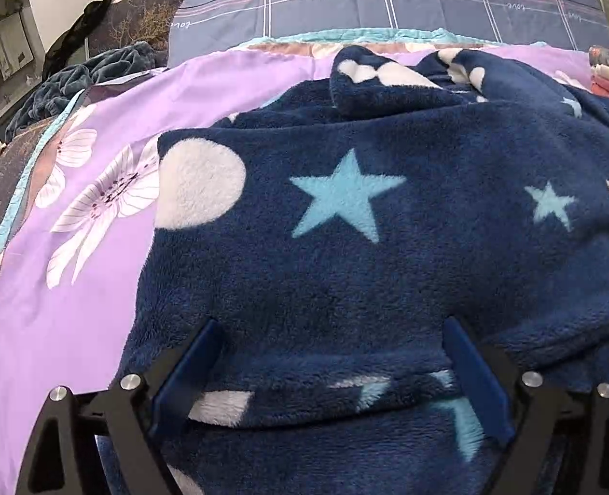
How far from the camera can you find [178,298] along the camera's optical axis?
0.380ft

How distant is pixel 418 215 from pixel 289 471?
4.36 inches

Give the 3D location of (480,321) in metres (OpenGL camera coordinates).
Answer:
(0.064, -0.028, -0.094)

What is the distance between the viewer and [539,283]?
0.295 feet

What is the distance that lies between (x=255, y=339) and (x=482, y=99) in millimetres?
228

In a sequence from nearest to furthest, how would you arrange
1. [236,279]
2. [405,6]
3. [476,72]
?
1. [236,279]
2. [476,72]
3. [405,6]

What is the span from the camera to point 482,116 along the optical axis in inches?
4.94

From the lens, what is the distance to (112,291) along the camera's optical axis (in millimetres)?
164

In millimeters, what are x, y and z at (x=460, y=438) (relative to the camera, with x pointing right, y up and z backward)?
(47, -61, -69)

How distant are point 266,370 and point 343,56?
0.213 meters

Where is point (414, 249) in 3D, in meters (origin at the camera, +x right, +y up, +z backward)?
(0.043, -0.001, -0.113)

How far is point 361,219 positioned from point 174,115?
39.2cm

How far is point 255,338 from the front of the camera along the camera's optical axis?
10.6 centimetres

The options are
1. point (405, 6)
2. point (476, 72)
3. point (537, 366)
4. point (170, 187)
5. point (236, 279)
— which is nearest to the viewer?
point (537, 366)

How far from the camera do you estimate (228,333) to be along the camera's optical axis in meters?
0.108

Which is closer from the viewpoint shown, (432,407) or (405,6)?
(432,407)

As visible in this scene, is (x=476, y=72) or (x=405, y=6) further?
(x=405, y=6)

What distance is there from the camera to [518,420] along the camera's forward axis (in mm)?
50

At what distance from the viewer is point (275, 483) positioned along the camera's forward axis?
0.072 meters

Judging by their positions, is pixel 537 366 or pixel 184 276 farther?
pixel 184 276

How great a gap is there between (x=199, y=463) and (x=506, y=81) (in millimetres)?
295

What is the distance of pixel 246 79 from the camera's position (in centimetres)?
43.7

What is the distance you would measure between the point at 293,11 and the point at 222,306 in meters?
0.759
